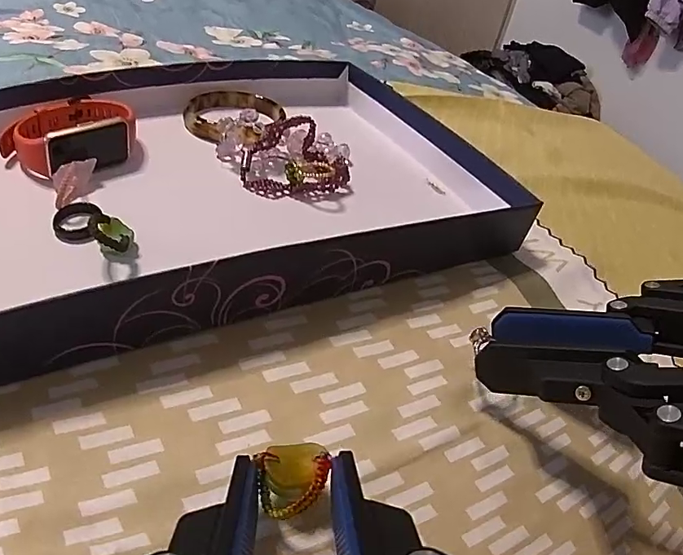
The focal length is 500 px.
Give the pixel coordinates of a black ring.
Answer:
[72,222]

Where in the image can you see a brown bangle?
(234, 110)

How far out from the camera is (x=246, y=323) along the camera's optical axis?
0.577ft

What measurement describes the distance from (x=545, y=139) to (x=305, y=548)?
1.363 feet

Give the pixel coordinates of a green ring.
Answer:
(117, 236)

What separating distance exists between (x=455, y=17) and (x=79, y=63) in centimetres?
203.5

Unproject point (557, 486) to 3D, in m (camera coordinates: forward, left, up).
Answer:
(0.154, -0.078, -0.070)

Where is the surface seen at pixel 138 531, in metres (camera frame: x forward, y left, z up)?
(0.110, 0.052, -0.065)

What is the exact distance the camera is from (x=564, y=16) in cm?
160.7

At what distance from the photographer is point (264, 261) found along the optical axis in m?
0.16

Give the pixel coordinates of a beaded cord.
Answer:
(291,478)

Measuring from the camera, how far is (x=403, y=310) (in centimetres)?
20.1

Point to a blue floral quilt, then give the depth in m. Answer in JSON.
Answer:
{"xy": [91, 12], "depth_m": 0.716}

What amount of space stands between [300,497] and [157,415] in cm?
5.2

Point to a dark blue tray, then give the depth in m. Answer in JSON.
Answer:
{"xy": [140, 338], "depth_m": 0.152}

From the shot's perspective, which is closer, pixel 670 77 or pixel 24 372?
pixel 24 372

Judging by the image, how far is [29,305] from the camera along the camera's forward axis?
11.9cm

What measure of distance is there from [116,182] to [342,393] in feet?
0.49

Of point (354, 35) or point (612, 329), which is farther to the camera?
point (354, 35)

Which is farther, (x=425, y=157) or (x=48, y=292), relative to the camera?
(x=425, y=157)

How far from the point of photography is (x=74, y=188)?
0.669ft

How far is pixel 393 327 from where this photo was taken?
0.632 ft

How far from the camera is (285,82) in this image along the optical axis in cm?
32.5
